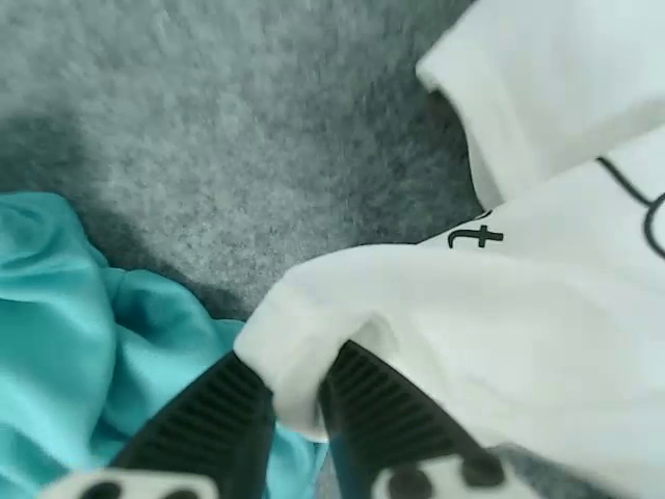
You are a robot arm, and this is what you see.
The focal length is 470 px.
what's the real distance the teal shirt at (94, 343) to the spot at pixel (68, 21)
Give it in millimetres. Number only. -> 115
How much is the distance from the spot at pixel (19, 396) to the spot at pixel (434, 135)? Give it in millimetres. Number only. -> 164
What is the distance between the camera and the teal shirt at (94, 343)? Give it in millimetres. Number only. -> 158
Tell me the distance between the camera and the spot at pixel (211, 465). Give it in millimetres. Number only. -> 82
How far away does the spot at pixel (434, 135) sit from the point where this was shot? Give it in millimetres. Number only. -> 172
